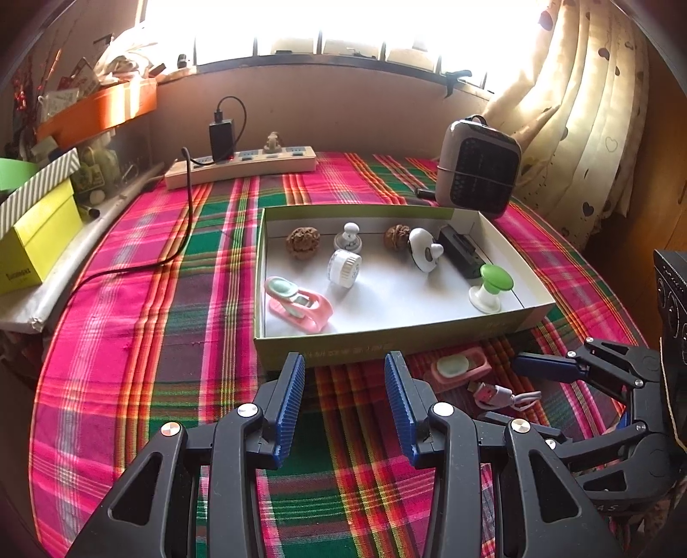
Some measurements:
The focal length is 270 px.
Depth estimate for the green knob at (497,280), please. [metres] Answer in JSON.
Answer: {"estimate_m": 0.191}
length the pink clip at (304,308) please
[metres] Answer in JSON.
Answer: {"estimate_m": 0.047}
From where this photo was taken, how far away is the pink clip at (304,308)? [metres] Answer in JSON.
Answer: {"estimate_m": 0.164}
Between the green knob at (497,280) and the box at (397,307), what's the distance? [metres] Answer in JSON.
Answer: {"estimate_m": 0.088}
